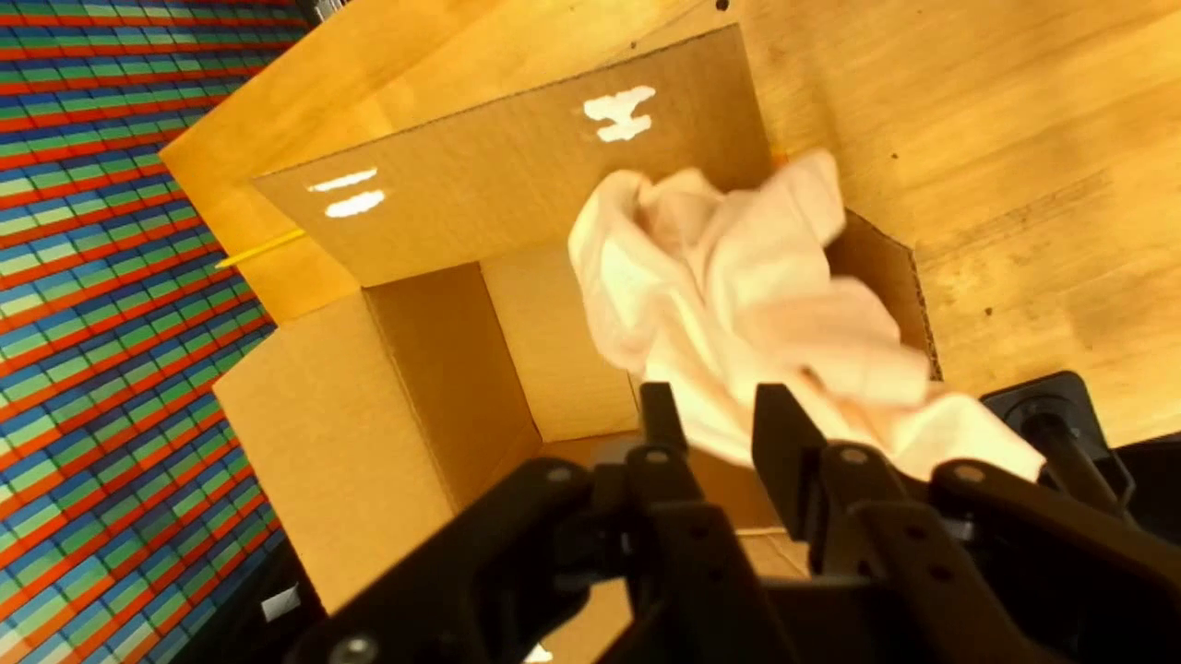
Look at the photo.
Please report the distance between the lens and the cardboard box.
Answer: 46.8 cm
